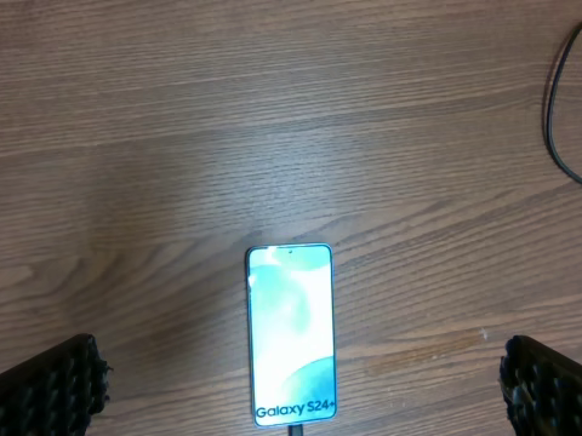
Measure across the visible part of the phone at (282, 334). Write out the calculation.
Physical span ≈ 7.4 cm
Edge pixels: (250, 336), (334, 333)
Apparent span = √((334 - 250)² + (336 - 333)²) = 84 px
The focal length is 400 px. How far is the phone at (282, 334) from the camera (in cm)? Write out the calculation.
Distance from the camera = focal length · physical span / apparent span = 400 · 7.4 / 84 = 35.2 cm
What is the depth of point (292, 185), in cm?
35.2
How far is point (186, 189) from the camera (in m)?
0.34
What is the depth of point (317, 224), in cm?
35.6
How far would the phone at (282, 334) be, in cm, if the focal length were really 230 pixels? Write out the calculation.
Distance from the camera = focal length · physical span / apparent span = 230 · 7.4 / 84 = 20.3 cm
